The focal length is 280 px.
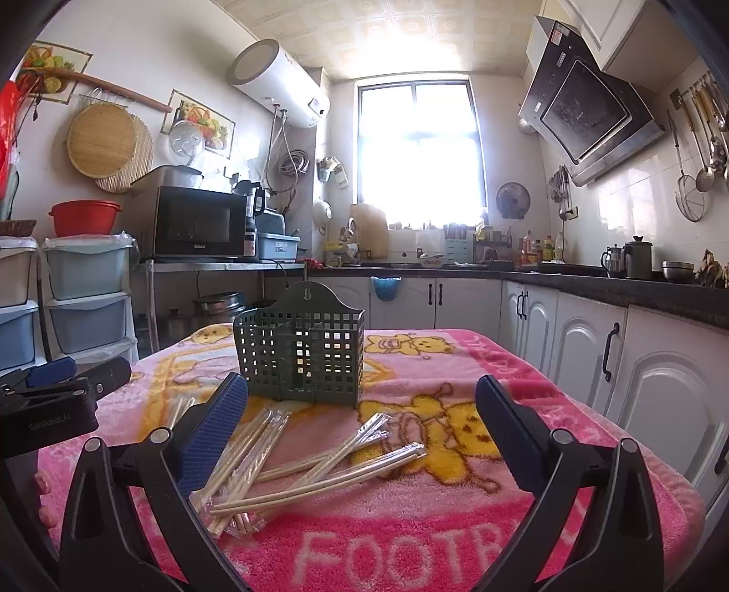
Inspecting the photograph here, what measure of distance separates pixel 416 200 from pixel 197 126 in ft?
5.857

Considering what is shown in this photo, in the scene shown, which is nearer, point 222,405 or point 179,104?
point 222,405

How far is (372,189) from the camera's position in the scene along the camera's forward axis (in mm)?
2359

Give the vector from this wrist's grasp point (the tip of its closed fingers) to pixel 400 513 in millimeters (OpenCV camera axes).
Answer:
(28, 125, 36)

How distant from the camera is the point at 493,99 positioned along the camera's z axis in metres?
1.867

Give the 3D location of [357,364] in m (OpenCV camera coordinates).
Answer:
(-0.006, 0.081, 0.343)

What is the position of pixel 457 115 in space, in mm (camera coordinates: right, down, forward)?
(890, -1719, 2091)

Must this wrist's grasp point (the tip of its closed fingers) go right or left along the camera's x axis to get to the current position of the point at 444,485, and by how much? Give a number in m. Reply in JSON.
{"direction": "right", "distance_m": 0.069}

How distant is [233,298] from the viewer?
3.791 feet

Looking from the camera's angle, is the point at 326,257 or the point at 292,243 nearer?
the point at 292,243

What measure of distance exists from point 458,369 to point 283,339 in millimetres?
309

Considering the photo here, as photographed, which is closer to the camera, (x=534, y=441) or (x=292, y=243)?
(x=534, y=441)

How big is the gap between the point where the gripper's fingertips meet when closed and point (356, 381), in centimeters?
22.5

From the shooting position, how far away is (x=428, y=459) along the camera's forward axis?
0.234 meters

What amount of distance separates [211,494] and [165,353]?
19.12 inches

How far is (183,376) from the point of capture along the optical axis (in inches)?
15.93

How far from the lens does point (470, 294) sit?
5.186 feet

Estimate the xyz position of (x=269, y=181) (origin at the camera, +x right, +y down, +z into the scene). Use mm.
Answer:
(-708, -903, 1918)

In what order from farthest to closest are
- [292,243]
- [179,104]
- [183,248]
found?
[292,243]
[179,104]
[183,248]

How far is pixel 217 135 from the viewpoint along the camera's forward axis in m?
1.339

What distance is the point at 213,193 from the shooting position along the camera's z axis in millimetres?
916

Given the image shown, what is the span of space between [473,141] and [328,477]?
264.4 cm

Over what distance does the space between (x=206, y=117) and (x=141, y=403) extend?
1.656 m

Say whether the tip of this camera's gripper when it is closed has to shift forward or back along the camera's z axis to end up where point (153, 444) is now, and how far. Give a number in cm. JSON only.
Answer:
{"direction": "back", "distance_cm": 7.4}

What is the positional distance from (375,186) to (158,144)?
181.6cm

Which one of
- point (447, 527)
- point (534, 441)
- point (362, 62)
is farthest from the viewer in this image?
point (362, 62)

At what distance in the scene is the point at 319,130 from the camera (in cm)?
204.8
